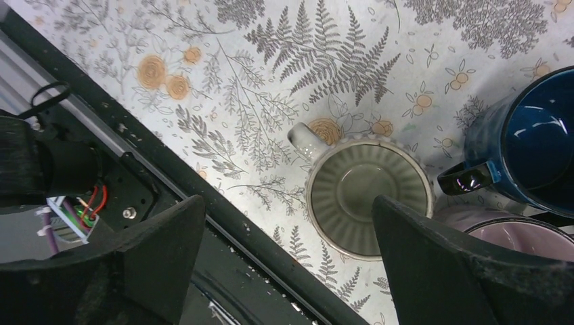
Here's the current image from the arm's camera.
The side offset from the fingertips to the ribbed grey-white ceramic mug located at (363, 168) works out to 0.071 metres right.
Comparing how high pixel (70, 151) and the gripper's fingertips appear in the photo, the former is higher.
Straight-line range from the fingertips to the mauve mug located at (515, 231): 0.147 metres.
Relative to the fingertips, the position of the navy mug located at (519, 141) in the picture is higher.
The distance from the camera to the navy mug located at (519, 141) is 0.242 metres.
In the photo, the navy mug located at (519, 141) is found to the right of the gripper.
